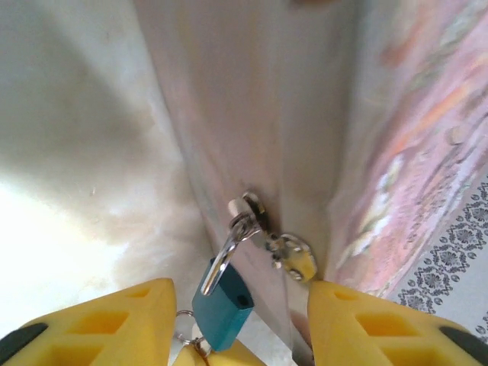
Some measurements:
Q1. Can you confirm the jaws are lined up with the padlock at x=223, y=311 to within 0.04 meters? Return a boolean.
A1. True

